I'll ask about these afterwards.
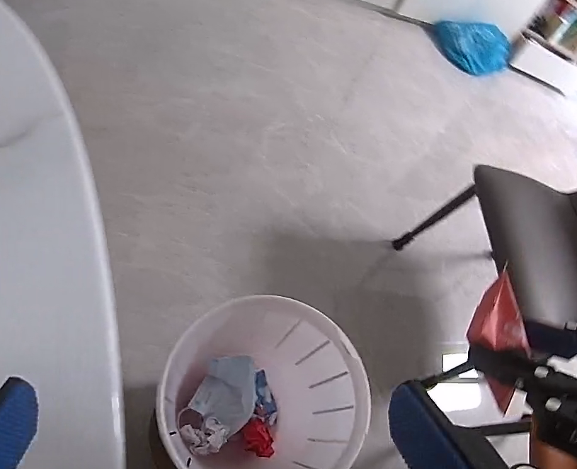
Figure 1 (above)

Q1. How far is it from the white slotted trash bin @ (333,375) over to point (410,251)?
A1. 84.3 cm

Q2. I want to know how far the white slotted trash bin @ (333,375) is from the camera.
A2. 56.5 cm

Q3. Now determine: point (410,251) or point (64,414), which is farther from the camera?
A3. Point (410,251)

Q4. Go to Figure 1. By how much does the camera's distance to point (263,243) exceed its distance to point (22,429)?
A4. 108.9 cm

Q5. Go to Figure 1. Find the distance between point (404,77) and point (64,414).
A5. 187.2 cm

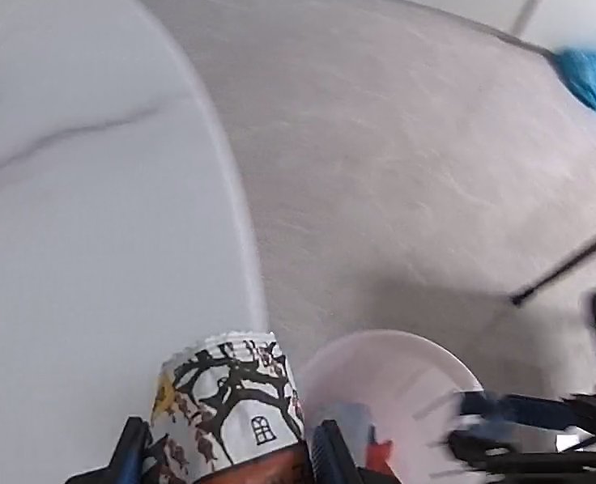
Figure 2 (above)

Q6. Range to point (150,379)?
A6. 22.4 cm

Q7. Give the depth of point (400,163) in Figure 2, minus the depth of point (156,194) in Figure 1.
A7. 27.2 cm

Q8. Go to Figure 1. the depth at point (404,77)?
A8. 177.9 cm

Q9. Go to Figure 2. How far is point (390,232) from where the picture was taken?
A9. 126.8 cm

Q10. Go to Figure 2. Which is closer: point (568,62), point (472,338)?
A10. Point (472,338)

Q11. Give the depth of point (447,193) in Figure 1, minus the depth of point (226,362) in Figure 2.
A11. 140.8 cm

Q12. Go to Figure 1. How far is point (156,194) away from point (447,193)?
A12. 101.5 cm

